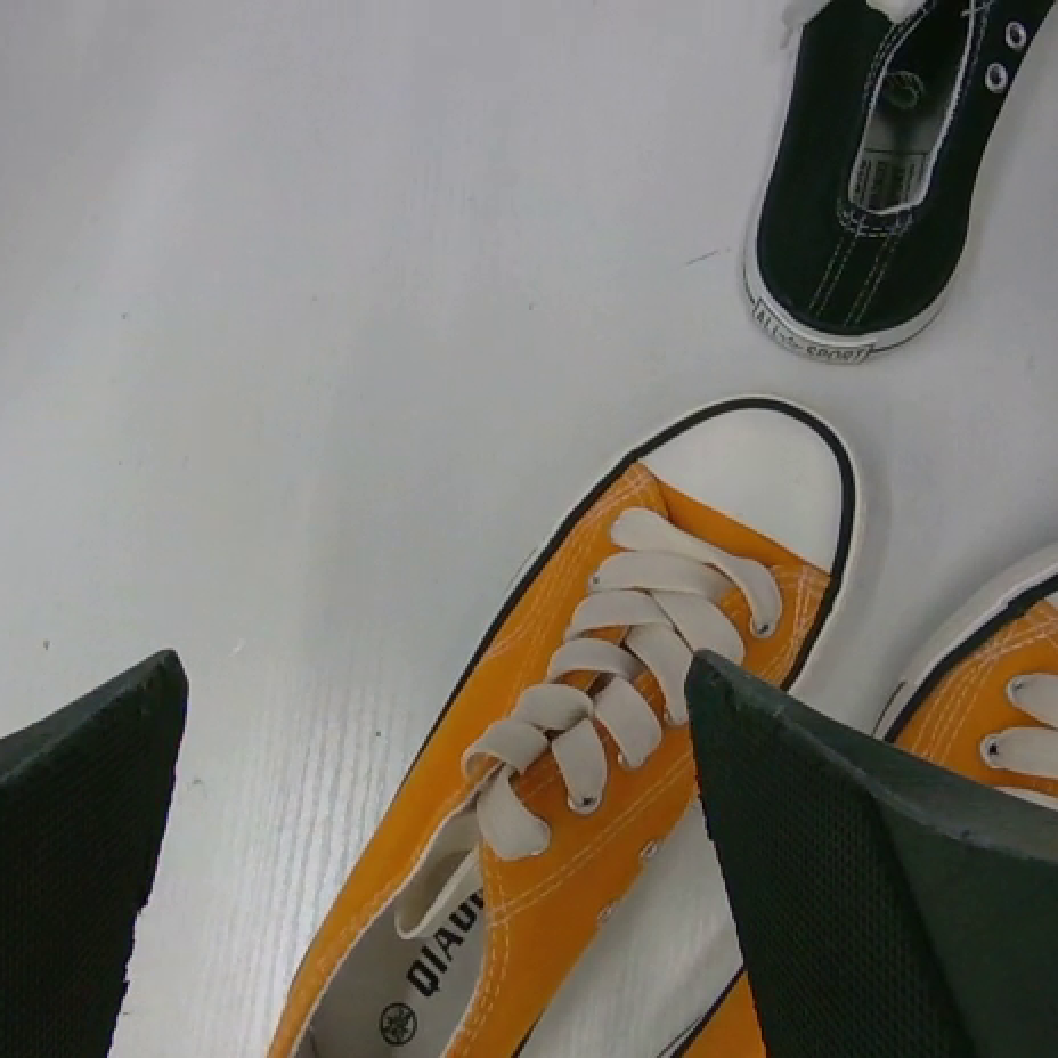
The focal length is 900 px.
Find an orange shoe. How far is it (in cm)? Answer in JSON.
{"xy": [550, 780], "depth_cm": 22.0}
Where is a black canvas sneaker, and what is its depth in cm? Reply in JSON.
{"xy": [899, 90], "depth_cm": 27.4}
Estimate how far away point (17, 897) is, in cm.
9.1
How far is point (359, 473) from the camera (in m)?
0.325
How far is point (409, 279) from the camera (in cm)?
34.1
